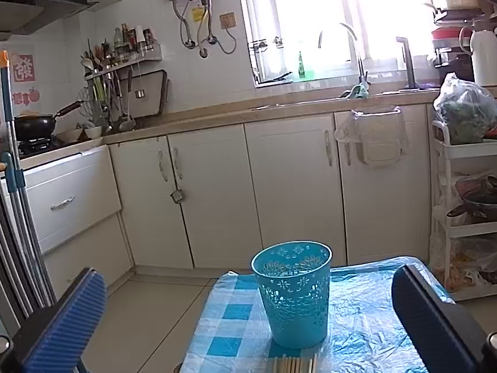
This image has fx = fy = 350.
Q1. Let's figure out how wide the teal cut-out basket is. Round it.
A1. 11 centimeters

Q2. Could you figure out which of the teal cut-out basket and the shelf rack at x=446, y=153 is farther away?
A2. The shelf rack

